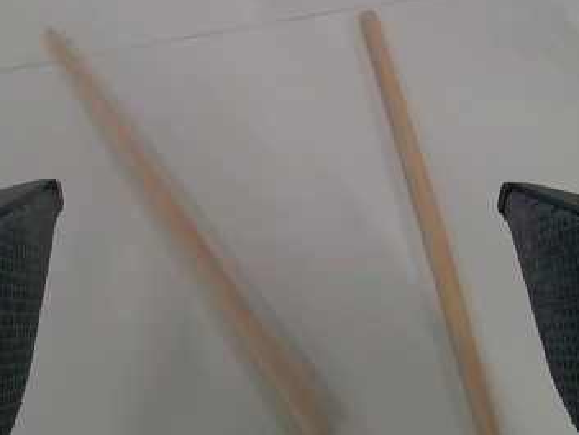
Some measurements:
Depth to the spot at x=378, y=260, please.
Approximately 229 millimetres

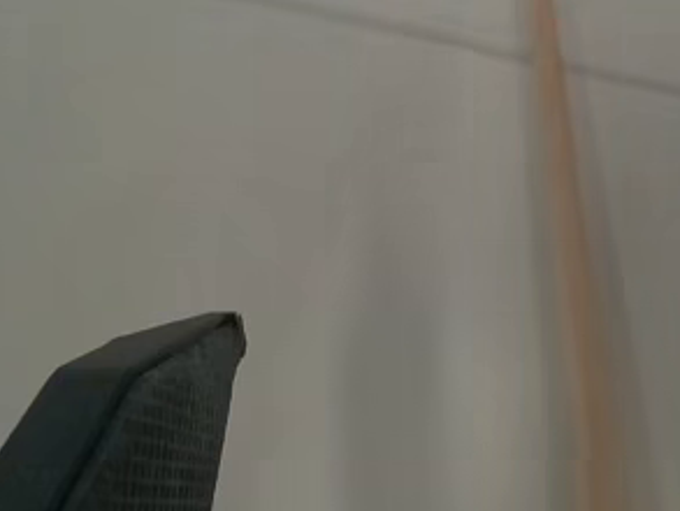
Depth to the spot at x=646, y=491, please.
Approximately 155 millimetres

